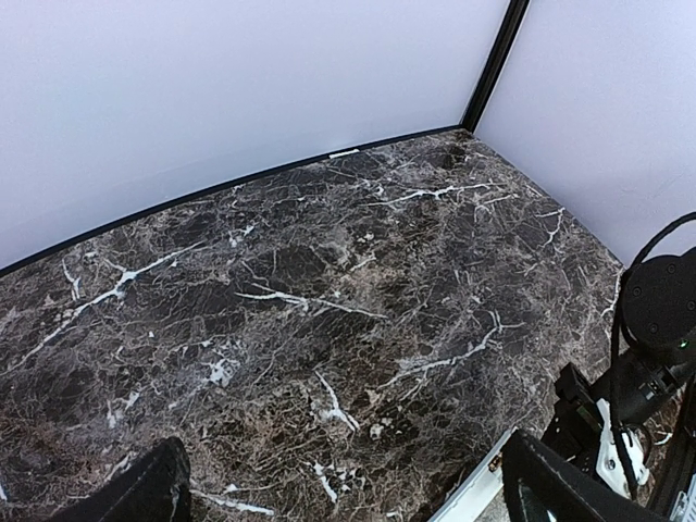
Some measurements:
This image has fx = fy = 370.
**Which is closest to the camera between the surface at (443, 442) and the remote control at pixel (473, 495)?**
remote control at pixel (473, 495)

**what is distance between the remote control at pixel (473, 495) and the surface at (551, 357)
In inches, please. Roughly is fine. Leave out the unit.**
9

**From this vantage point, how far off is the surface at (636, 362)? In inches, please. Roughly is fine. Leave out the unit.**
8

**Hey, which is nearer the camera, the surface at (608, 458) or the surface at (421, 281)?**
surface at (608, 458)

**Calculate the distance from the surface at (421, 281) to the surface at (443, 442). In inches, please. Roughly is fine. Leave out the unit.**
8

